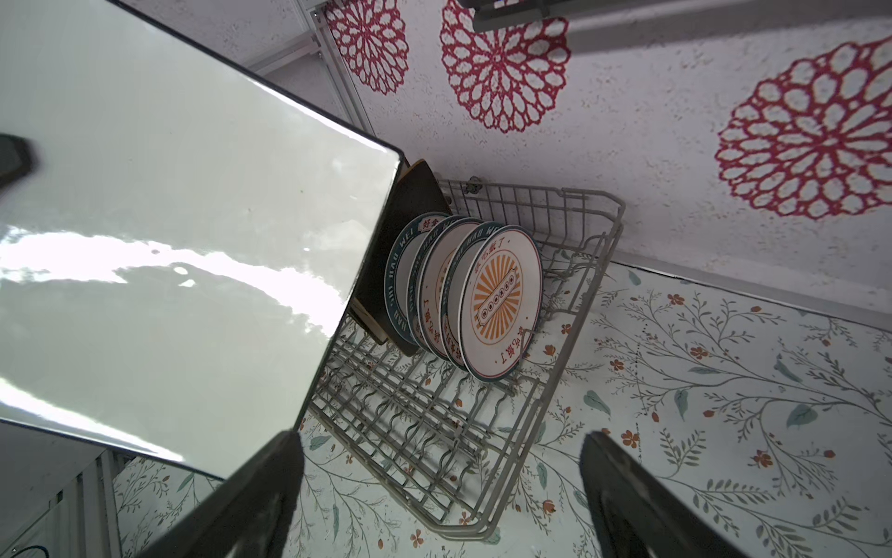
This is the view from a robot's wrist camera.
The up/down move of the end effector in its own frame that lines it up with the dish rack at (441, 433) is 26 cm down.
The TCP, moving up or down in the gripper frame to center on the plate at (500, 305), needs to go 12 cm down.
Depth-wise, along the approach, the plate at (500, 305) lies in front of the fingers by 27 cm.
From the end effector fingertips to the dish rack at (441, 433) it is 33 cm.
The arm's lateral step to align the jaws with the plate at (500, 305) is 8 cm to the right.
